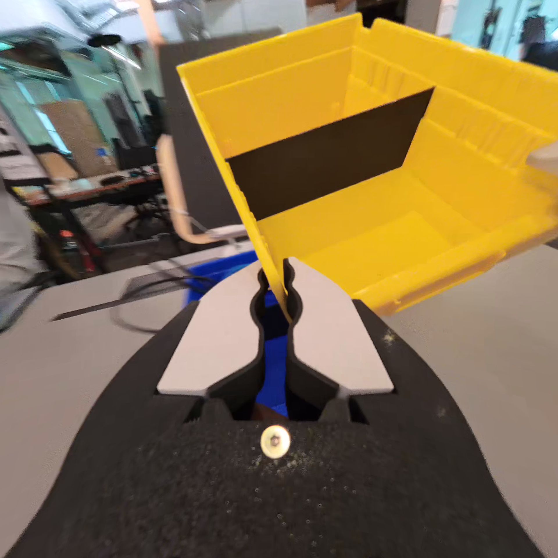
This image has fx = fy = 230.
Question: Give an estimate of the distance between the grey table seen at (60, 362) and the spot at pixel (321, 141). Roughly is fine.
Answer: 582 mm.

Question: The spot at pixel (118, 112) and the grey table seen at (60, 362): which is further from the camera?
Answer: The spot at pixel (118, 112).

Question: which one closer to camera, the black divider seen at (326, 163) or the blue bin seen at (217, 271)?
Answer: The black divider.

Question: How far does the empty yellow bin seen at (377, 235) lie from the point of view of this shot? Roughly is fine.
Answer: 222 mm.

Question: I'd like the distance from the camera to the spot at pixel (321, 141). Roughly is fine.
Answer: 200 mm.

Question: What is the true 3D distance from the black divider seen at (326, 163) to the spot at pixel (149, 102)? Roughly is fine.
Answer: 5730 mm.

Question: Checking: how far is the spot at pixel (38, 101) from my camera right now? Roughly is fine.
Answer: 4700 mm.

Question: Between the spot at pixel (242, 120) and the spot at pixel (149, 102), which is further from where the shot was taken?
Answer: The spot at pixel (149, 102).

